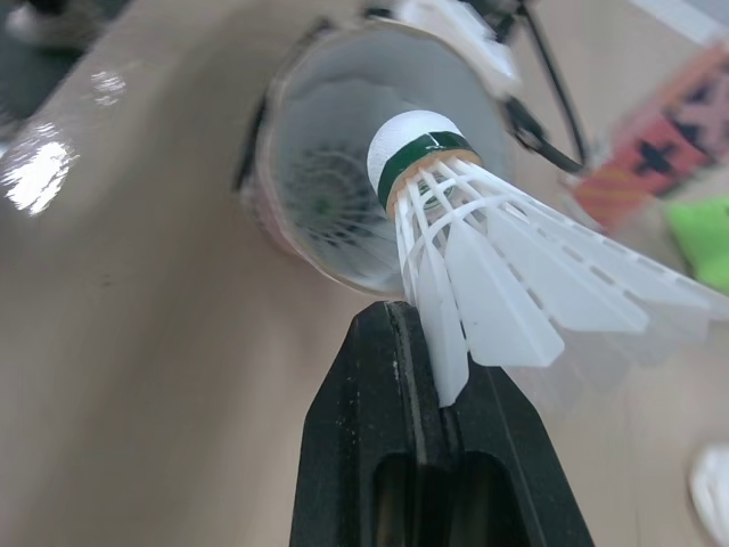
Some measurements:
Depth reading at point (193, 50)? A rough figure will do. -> 11 inches
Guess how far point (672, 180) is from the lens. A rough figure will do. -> 11 inches
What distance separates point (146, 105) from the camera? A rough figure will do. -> 10 inches
